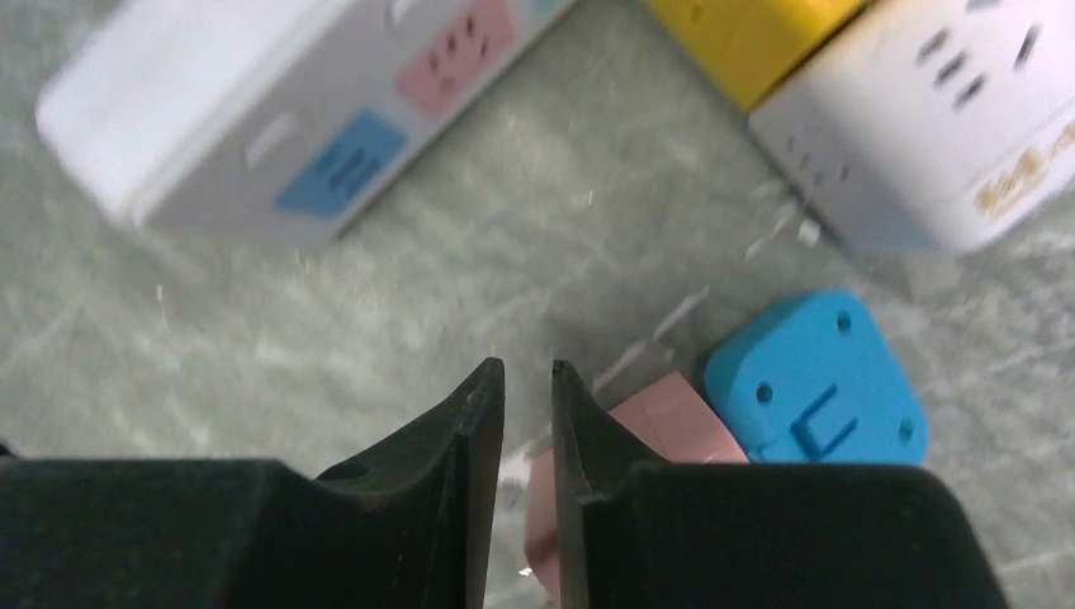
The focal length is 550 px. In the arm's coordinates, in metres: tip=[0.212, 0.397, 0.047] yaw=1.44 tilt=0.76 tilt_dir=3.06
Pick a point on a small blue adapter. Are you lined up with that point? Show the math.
Small blue adapter: at (819, 381)
Where the gripper would land if lowered vertically: (536, 345)
Error right in the image ≈ 0.083 m
Error up in the image ≈ -0.004 m
Image right, in the arm's axes = (cos(yaw), sin(yaw)) = (cos(1.44), sin(1.44)) = (0.130, 0.991)
Image up, in the arm's axes = (-sin(yaw), cos(yaw)) = (-0.991, 0.130)
Move = error right × image right + error up × image up = 0.083 × (0.130, 0.991) + (-0.004) × (-0.991, 0.130) = (0.015, 0.082) m
Goal = tip + move = (0.212, 0.397) + (0.015, 0.082) = (0.227, 0.479) m
Distance to move = √(0.015² + 0.082²) = 0.083 m
Lined up (within 0.02 m)? 0.083 ≥ 0.02, so no
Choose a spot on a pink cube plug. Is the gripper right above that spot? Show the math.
Pink cube plug: at (659, 432)
Where the gripper would land if lowered vertically: (536, 345)
Error right in the image ≈ 0.035 m
Error up in the image ≈ -0.016 m
Image right, in the arm's axes = (cos(yaw), sin(yaw)) = (cos(1.44), sin(1.44)) = (0.130, 0.991)
Image up, in the arm's axes = (-sin(yaw), cos(yaw)) = (-0.991, 0.130)
Move = error right × image right + error up × image up = 0.035 × (0.130, 0.991) + (-0.016) × (-0.991, 0.130) = (0.020, 0.033) m
Goal = tip + move = (0.212, 0.397) + (0.020, 0.033) = (0.232, 0.430) m
Distance to move = √(0.020² + 0.033²) = 0.039 m
Lined up (within 0.02 m)? 0.039 ≥ 0.02, so no
